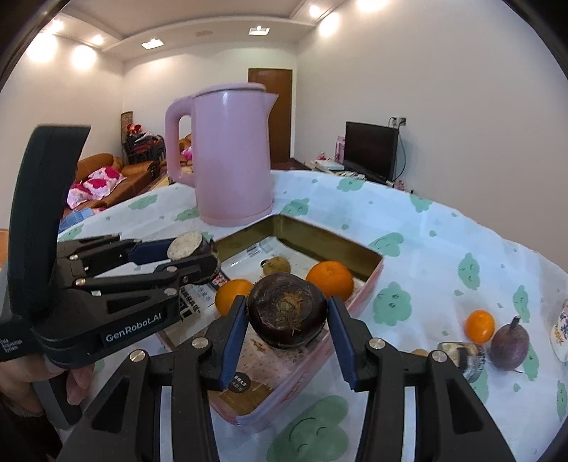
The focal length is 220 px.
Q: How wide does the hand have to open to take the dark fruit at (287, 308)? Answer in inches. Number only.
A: 1.7
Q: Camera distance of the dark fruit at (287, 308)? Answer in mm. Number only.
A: 105
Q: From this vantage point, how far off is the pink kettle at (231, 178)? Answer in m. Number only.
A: 0.314
